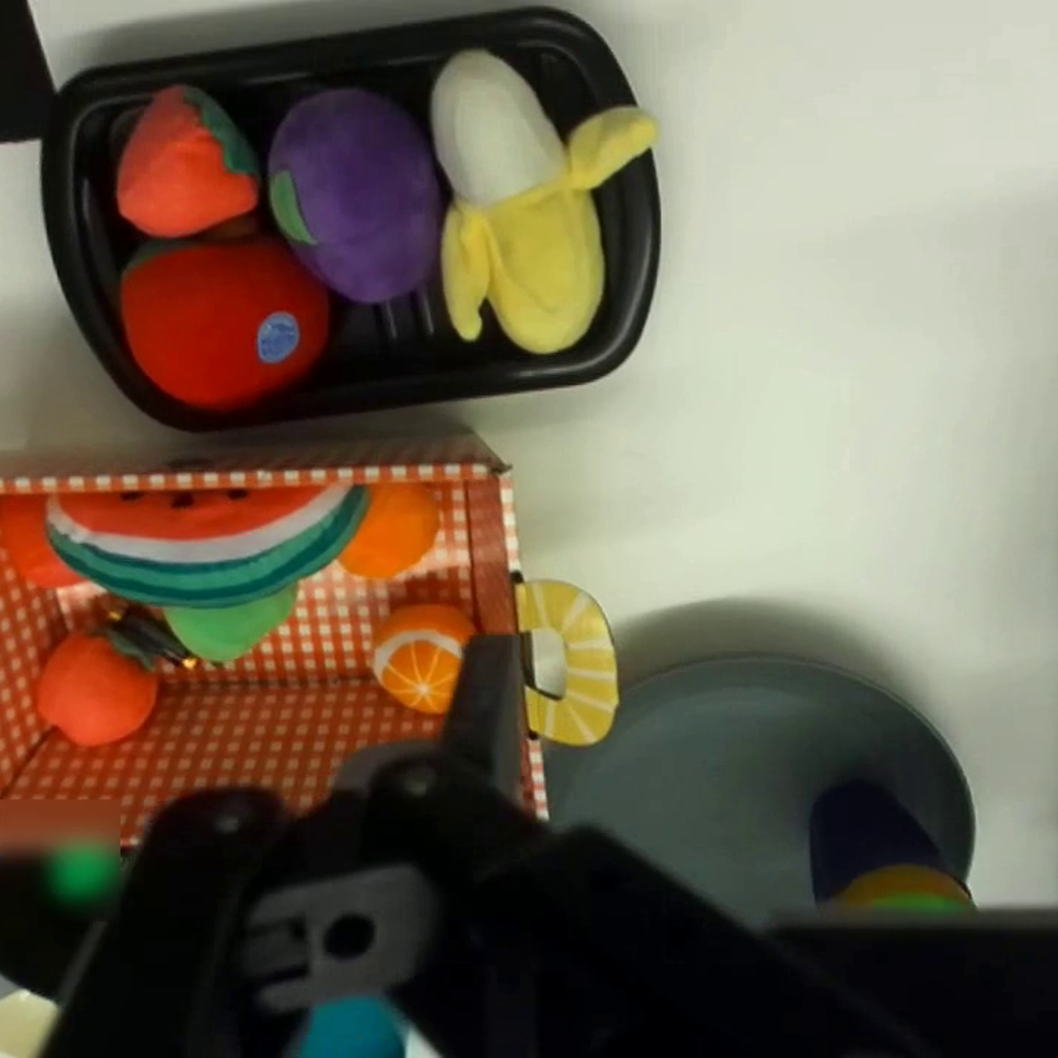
- If I put my fingers on the right side of the red tomato-like plush @ (216,326), from the camera's view, are they between the red tomato-like plush @ (216,326) and the peeled banana plush @ (532,237)?
- yes
- If you cut out the strawberry plush @ (180,165) and the purple plush @ (356,193) and pasted them in a row keeping their left-to-right order, which would be leftmost, the purple plush @ (356,193) or the strawberry plush @ (180,165)?
- the strawberry plush
- A mislabeled point sits on the purple plush @ (356,193) although it was supposed to mark the strawberry plush @ (180,165). Is the mistake an offset to the right or left?
- right
